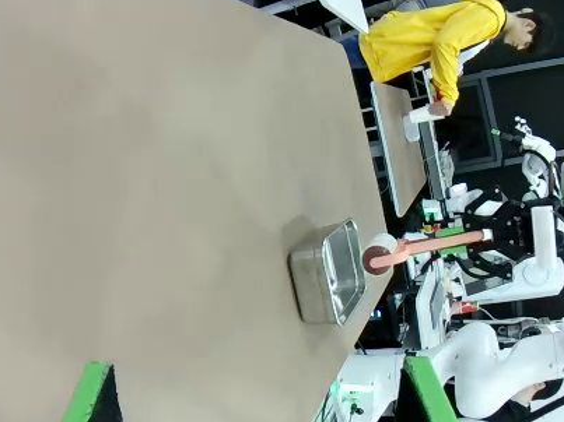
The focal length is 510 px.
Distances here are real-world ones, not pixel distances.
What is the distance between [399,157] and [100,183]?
2.114 metres

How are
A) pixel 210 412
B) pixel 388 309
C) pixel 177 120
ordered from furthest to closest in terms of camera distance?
pixel 388 309
pixel 177 120
pixel 210 412

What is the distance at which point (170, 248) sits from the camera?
447mm

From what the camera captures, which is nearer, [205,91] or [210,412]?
[210,412]

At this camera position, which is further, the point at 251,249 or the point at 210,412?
the point at 251,249

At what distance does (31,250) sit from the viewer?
30.5cm

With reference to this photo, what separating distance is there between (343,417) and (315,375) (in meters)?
0.520

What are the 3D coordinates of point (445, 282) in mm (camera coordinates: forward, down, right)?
(2946, 427, 991)

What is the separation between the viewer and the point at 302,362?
674mm

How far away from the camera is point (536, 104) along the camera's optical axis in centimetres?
412.0

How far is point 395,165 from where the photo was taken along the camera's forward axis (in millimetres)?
2268

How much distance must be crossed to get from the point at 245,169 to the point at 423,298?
75.58 inches

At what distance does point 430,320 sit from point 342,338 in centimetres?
172.7

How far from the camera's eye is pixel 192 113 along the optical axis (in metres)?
0.519

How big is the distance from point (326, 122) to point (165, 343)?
2.090 feet

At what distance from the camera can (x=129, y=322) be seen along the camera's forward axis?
38.0 centimetres

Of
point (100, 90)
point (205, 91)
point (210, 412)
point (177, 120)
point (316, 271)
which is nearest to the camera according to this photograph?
point (100, 90)

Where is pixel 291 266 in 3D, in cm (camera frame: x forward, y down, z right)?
(67.5, 7.3, 1.3)

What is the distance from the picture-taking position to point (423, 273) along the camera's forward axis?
7.653ft

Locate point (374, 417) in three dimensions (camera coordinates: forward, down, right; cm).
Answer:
(117.4, 50.7, 23.3)

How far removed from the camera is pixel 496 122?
4.349 metres

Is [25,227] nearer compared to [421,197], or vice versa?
[25,227]

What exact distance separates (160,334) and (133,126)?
18.2 centimetres
